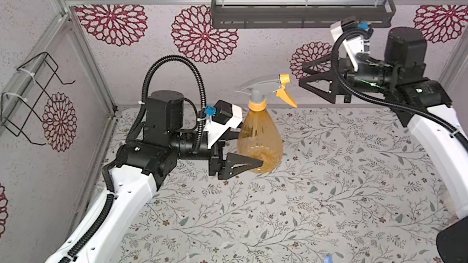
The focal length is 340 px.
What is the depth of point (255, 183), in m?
1.035
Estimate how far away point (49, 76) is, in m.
0.850
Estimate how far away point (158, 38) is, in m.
1.060
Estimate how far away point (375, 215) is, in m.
0.967
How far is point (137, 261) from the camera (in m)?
0.883
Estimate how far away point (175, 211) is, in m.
0.973
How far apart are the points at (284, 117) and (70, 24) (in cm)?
72.1
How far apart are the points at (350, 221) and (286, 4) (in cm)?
63.1
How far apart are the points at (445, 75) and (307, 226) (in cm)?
71.5
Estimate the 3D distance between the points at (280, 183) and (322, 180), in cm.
12.9
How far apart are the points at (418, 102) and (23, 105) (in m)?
0.822
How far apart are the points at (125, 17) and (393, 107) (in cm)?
81.2
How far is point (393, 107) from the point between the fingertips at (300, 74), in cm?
19.2
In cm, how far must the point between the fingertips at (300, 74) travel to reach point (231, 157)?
22.3
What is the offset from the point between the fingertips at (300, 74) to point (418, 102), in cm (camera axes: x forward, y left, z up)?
-12.2, -17.9, -7.1
